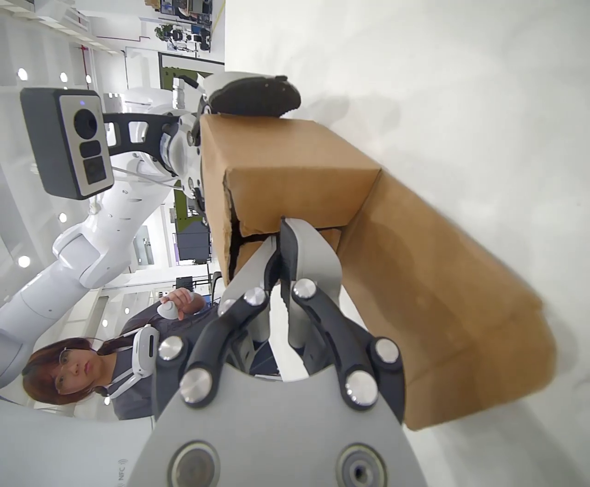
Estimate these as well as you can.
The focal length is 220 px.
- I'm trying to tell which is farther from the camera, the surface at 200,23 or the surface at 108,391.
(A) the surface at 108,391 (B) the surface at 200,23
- (B) the surface at 200,23
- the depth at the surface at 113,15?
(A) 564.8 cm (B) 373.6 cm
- (B) 373.6 cm
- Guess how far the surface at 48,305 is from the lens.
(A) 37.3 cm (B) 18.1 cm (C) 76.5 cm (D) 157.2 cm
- (A) 37.3 cm
